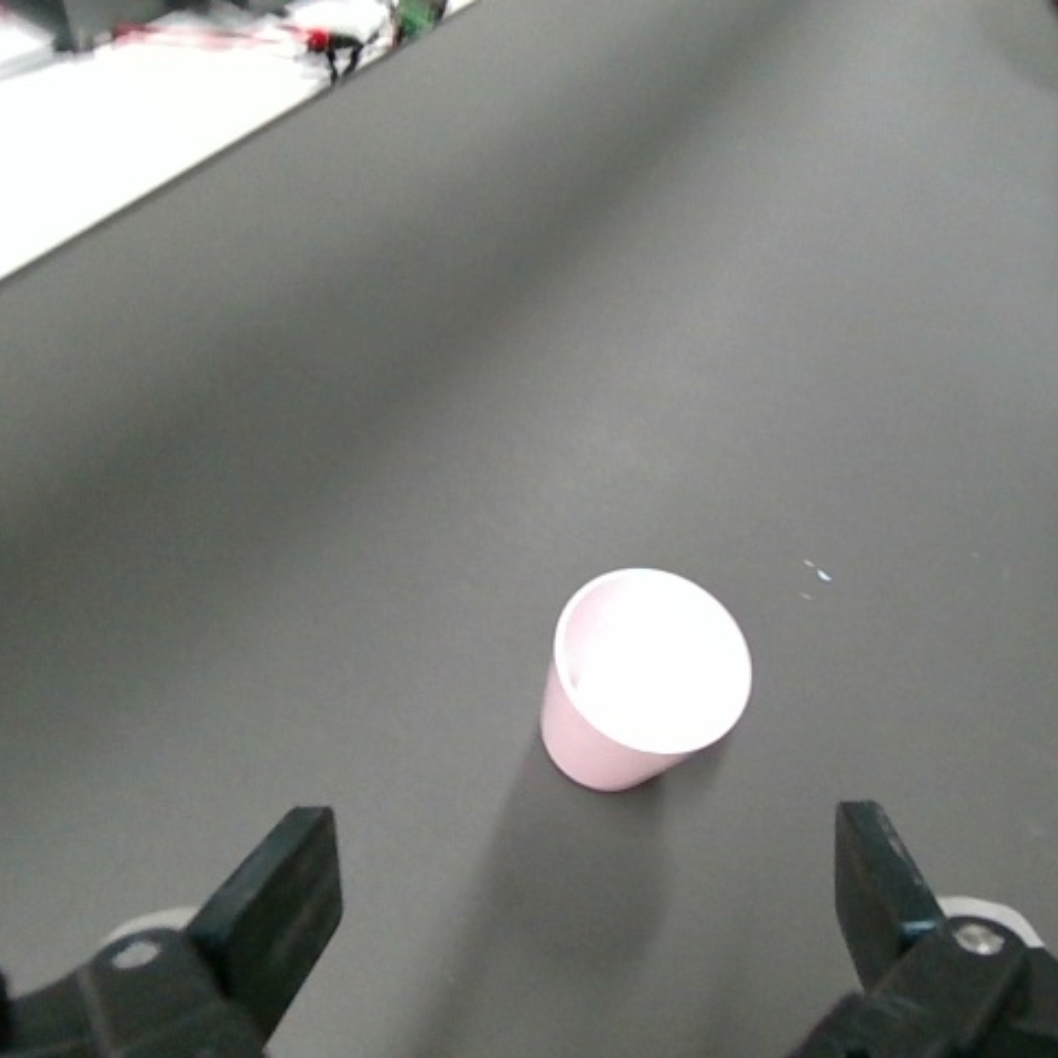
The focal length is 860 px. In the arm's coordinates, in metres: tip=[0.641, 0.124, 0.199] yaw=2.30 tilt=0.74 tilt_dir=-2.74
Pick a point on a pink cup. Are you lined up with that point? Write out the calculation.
Pink cup: pixel (649, 673)
Spot straight below the gripper: (479, 988)
Error right in the picture ~ 0.058 m
Error up in the picture ~ 0.121 m
Picture right, in the arm's axes = (cos(yaw), sin(yaw)) = (cos(2.30), sin(2.30)) = (-0.666, 0.746)
Picture up, in the arm's axes = (-sin(yaw), cos(yaw)) = (-0.746, -0.666)
Move = error right * picture right + error up * picture up = 0.058 * (-0.666, 0.746) + 0.121 * (-0.746, -0.666) = (-0.129, -0.037) m
Target = tip + move = (0.641, 0.124) + (-0.129, -0.037) = (0.512, 0.087) m
Length of the move = sqrt((-0.129)**2 + (-0.037)**2) = 0.134 m
Lined up (within 0.02 m)? 0.134 >= 0.02, so no
